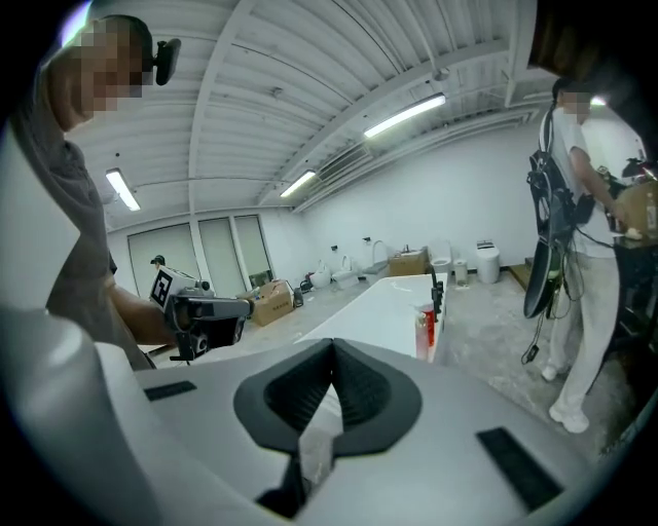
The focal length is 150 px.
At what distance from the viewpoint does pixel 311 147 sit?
2227 mm

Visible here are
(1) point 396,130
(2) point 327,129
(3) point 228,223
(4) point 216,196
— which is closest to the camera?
(2) point 327,129

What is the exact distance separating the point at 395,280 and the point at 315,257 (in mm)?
3870

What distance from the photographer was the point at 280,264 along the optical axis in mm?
4590

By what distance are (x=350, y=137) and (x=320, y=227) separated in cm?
285.8

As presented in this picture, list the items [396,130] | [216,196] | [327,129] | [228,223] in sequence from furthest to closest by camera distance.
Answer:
[228,223] > [216,196] > [396,130] > [327,129]

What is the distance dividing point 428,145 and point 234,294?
5499 mm

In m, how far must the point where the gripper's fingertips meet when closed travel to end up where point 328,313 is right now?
2.69

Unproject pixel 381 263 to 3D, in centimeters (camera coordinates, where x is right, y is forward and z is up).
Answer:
(115.2, 329.7, -0.1)

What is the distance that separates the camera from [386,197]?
3.25 metres

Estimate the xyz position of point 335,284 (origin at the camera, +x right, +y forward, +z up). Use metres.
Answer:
(0.190, 4.599, -0.617)

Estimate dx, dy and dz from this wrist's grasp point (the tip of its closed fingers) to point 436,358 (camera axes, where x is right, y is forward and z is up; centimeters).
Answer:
(48.8, 44.5, -37.2)

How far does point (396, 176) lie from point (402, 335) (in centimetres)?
314.5

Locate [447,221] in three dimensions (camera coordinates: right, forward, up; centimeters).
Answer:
(227.2, 250.4, 81.0)

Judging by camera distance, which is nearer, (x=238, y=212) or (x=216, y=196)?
(x=216, y=196)

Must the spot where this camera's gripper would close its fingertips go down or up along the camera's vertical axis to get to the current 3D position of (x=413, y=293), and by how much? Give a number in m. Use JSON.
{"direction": "down", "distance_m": 0.271}

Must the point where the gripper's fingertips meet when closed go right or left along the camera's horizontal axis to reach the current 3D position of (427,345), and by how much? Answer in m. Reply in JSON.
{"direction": "right", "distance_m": 0.370}

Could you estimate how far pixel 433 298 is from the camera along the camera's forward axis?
70.2 cm

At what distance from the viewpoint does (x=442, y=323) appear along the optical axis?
0.73m

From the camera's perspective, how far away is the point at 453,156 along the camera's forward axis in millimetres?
2084

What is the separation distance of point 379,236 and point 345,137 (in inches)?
88.88

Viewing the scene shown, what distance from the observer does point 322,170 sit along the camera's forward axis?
10.383 ft

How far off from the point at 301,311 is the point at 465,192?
154.05 inches

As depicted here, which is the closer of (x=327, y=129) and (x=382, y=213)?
(x=327, y=129)

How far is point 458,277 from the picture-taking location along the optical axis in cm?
209.7

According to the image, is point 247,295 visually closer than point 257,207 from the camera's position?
Yes

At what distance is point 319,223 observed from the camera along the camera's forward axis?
4.86 m
